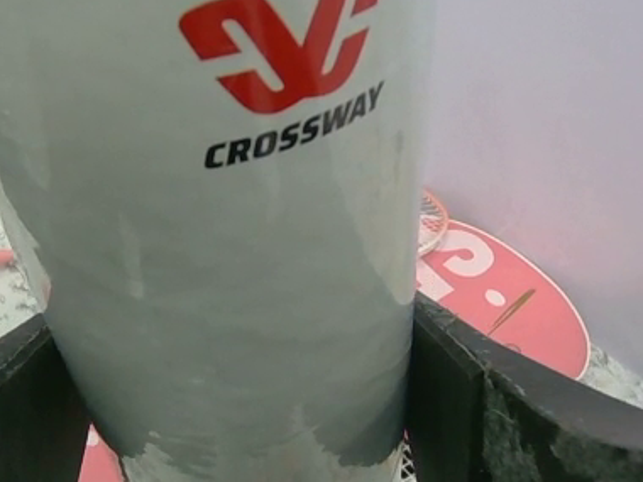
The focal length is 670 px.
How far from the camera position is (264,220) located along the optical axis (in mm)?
86

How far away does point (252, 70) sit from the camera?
7.5 centimetres

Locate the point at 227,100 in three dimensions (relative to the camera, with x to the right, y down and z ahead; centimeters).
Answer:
(-1.1, -1.6, 7.5)

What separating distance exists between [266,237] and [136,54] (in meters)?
0.029

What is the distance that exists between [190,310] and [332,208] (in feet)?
0.080

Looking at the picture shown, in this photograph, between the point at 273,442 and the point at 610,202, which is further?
the point at 610,202

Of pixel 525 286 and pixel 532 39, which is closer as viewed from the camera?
pixel 532 39

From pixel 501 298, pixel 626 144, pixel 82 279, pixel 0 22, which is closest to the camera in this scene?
pixel 0 22

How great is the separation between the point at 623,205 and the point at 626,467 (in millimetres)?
650

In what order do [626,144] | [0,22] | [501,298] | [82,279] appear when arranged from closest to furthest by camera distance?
[0,22]
[82,279]
[626,144]
[501,298]

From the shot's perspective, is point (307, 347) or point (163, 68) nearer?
point (163, 68)

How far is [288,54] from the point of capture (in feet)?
0.247

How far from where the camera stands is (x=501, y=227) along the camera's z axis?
74.0 cm

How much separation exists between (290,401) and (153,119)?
52mm

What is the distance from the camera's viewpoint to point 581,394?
91 millimetres

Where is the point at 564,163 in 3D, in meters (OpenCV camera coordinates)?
(0.235, -0.077, 0.672)

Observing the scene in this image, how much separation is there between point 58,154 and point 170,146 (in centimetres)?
1.4

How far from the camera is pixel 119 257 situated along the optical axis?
0.283 ft

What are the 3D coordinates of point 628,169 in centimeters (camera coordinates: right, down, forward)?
(28.1, -6.6, 63.8)

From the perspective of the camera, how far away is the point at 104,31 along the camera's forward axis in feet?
0.224

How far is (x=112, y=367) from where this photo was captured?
0.102 meters

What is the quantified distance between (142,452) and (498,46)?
629 mm

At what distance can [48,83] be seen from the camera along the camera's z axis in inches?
2.81
